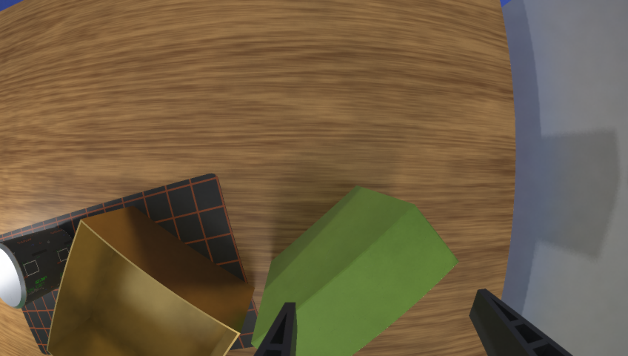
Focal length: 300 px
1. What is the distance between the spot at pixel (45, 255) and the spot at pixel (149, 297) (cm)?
13.5
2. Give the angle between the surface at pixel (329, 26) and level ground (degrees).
0
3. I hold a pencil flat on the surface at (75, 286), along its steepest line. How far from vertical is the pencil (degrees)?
0
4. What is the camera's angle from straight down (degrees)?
4
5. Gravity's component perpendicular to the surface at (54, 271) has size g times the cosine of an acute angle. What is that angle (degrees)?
90
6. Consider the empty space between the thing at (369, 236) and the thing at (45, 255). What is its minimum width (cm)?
25.2
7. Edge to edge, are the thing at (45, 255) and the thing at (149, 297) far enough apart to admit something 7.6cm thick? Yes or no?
No.
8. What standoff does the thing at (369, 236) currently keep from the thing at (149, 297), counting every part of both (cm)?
3.5
